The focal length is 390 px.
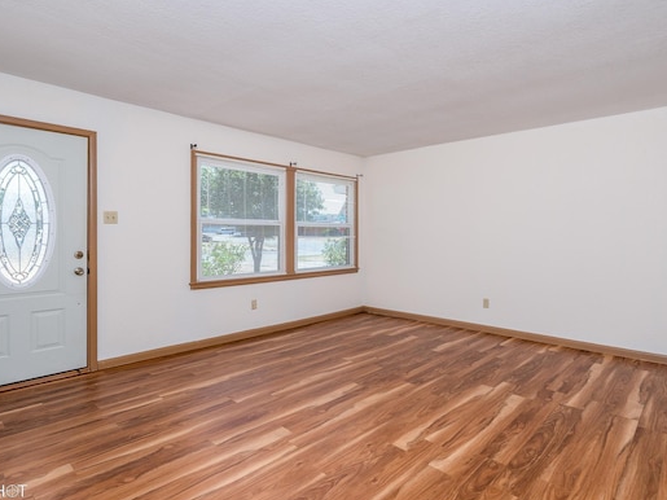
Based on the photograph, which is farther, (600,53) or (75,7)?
(600,53)

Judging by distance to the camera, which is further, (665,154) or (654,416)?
(665,154)

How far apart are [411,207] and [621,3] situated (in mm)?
3692

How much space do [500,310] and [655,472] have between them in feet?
9.36

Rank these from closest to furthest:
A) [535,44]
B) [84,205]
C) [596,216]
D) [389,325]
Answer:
[535,44], [84,205], [596,216], [389,325]

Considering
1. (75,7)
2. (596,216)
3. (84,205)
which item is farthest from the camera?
(596,216)

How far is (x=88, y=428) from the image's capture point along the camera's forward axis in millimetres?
2446

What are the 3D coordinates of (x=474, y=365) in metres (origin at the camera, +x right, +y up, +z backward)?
(1.33, -1.09, -3.64)

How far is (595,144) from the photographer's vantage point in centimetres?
409

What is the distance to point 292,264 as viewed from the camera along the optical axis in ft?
16.9

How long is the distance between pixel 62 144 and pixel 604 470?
4.39 m

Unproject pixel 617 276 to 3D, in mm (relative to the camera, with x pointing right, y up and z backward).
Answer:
(2917, -274, -3994)

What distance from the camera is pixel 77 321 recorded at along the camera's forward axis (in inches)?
134

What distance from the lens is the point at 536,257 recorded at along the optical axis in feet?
14.8

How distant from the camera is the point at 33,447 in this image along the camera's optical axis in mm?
2220

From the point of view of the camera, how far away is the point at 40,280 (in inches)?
126

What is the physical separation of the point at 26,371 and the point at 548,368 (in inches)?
176

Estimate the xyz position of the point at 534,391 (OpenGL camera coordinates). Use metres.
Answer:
(1.58, -1.11, -3.04)

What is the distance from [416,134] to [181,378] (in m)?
3.68

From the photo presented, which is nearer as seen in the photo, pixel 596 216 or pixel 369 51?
pixel 369 51

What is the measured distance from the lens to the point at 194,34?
94.0 inches

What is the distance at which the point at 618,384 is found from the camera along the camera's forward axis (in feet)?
10.5

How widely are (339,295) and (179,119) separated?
10.5ft
